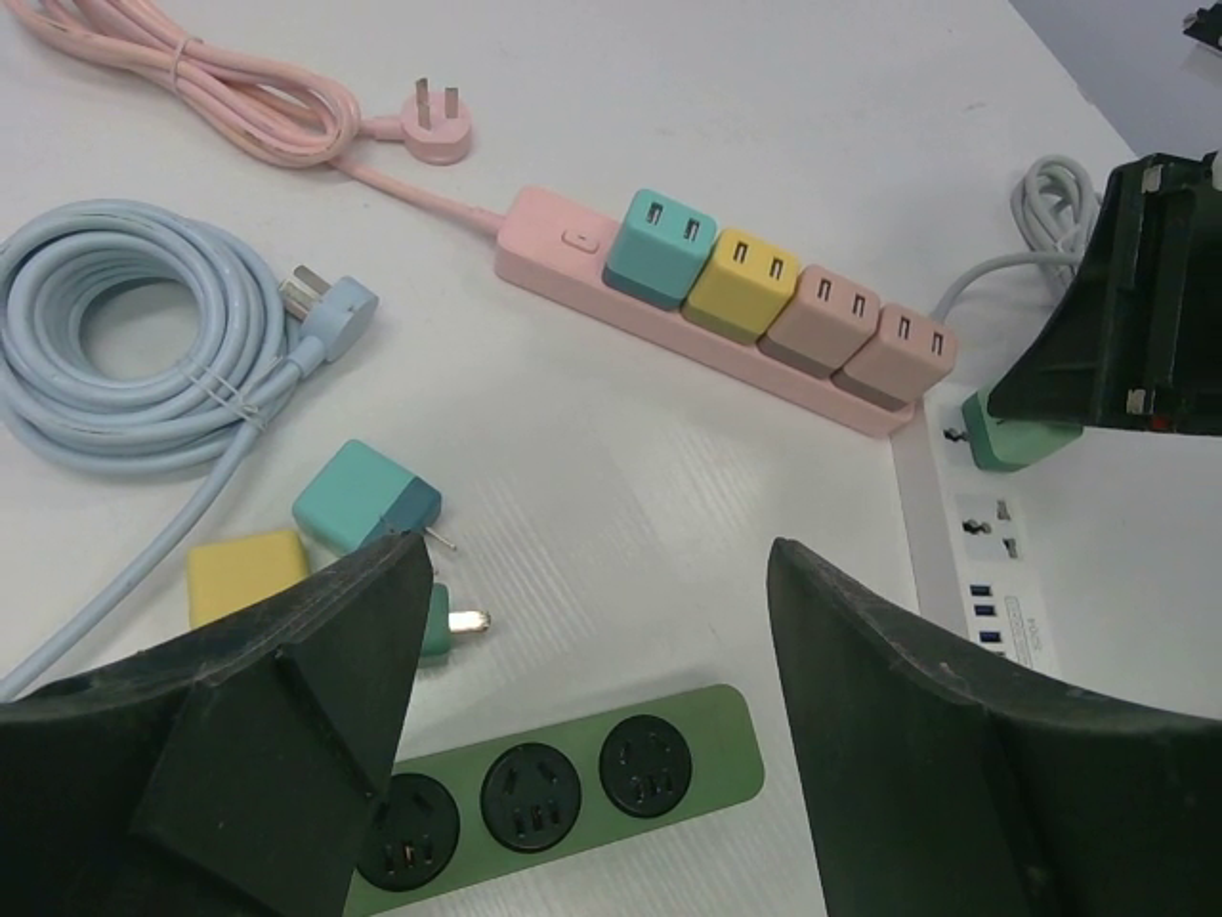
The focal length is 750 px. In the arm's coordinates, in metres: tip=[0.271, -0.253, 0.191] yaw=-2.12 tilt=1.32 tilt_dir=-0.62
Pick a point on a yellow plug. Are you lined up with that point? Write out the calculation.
Yellow plug: at (231, 574)
Going straight down, the gripper lands at: (494, 673)
Error right in the picture ≈ -0.102 m
Error up in the picture ≈ 0.027 m
Picture right, in the arm's axes = (cos(yaw), sin(yaw)) = (cos(-2.12), sin(-2.12)) = (-0.522, -0.853)
Picture up, in the arm's axes = (-sin(yaw), cos(yaw)) = (0.853, -0.522)
Move = error right × picture right + error up × picture up = -0.102 × (-0.522, -0.853) + 0.027 × (0.853, -0.522) = (0.076, 0.073) m
Goal = tip + move = (0.271, -0.253) + (0.076, 0.073) = (0.347, -0.180) m
Length of the move = √(0.076² + 0.073²) = 0.105 m
Lined up (within 0.02 m)? 0.105 ≥ 0.02, so no
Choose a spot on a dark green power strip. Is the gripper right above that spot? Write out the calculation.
Dark green power strip: at (711, 717)
Going straight down, the gripper lands at: (494, 673)
Error right in the picture ≈ 0.083 m
Error up in the picture ≈ -0.016 m
Picture right, in the arm's axes = (cos(yaw), sin(yaw)) = (cos(-2.12), sin(-2.12)) = (-0.522, -0.853)
Picture up, in the arm's axes = (-sin(yaw), cos(yaw)) = (0.853, -0.522)
Move = error right × picture right + error up × picture up = 0.083 × (-0.522, -0.853) + (-0.016) × (0.853, -0.522) = (-0.057, -0.062) m
Goal = tip + move = (0.271, -0.253) + (-0.057, -0.062) = (0.214, -0.315) m
Length of the move = √((-0.057)² + (-0.062)²) = 0.084 m
Lined up (within 0.02 m)? 0.084 ≥ 0.02, so no
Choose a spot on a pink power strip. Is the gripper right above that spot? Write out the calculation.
Pink power strip: at (554, 243)
Going straight down, the gripper lands at: (494, 673)
Error right in the picture ≈ 0.010 m
Error up in the picture ≈ 0.204 m
Picture right, in the arm's axes = (cos(yaw), sin(yaw)) = (cos(-2.12), sin(-2.12)) = (-0.522, -0.853)
Picture up, in the arm's axes = (-sin(yaw), cos(yaw)) = (0.853, -0.522)
Move = error right × picture right + error up × picture up = 0.010 × (-0.522, -0.853) + 0.204 × (0.853, -0.522) = (0.169, -0.115) m
Goal = tip + move = (0.271, -0.253) + (0.169, -0.115) = (0.440, -0.368) m
Length of the move = √(0.169² + (-0.115)²) = 0.204 m
Lined up (within 0.02 m)? 0.204 ≥ 0.02, so no
